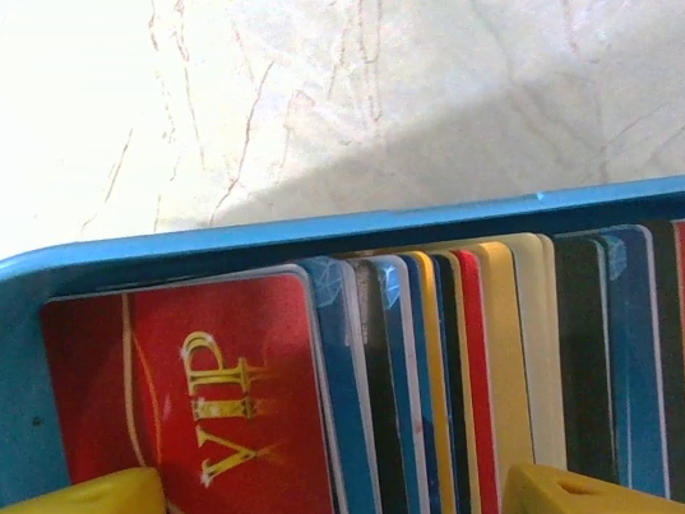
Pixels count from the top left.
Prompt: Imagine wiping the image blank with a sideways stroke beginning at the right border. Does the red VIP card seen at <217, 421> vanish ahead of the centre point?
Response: No.

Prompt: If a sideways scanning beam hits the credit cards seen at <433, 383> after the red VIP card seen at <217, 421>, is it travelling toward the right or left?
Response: Right.

